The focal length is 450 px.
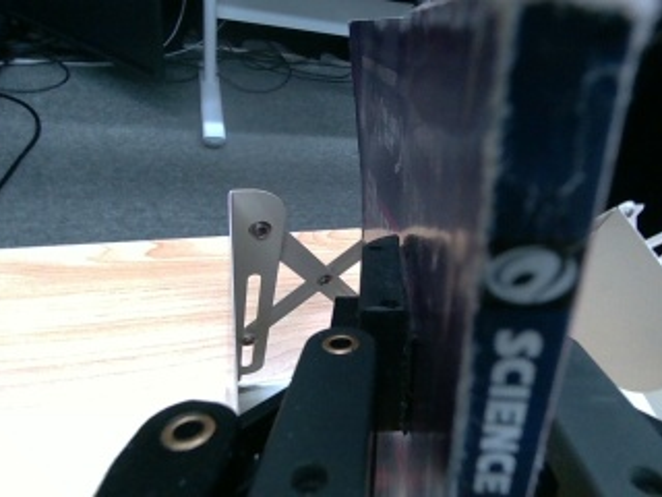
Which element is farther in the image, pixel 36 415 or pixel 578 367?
pixel 36 415

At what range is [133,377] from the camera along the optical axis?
0.976 feet

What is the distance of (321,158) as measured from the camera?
1.550 metres

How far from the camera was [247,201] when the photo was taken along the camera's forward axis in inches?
7.13

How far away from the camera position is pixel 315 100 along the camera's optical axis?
1.788 metres

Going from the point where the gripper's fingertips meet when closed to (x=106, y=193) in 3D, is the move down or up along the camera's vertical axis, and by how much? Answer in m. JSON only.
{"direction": "up", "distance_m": 0.155}

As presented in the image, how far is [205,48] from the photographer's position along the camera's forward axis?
5.210ft

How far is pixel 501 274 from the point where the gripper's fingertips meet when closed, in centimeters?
7.3

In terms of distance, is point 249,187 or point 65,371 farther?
point 249,187

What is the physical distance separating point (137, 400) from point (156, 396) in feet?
0.035

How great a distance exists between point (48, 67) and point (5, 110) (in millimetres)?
274

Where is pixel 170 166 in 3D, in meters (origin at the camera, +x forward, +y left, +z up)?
(1.377, 0.470, 0.242)

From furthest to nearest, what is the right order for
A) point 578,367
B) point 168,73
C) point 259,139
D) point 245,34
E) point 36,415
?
point 245,34 > point 168,73 > point 259,139 > point 36,415 > point 578,367

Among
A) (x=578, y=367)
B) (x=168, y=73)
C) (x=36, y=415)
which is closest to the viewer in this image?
(x=578, y=367)

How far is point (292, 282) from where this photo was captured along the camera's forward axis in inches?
14.54

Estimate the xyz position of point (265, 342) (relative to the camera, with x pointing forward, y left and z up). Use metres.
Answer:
(0.276, 0.039, -0.057)

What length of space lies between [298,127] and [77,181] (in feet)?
2.382

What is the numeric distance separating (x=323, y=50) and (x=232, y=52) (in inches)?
15.94

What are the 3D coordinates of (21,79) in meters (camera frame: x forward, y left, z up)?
(1.509, 0.972, 0.534)

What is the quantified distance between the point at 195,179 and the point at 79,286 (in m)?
1.075

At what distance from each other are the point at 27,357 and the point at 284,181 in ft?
3.856

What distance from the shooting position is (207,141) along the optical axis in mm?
1466

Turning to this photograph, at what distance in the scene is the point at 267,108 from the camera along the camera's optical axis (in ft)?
5.524

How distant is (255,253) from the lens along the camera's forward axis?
20.5 cm

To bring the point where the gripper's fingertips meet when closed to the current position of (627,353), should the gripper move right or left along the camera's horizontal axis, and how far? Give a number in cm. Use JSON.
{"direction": "right", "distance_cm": 16.4}

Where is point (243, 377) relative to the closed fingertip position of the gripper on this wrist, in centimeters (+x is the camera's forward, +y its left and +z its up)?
(19.7, 7.9, -8.0)

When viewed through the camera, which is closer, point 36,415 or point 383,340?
point 383,340
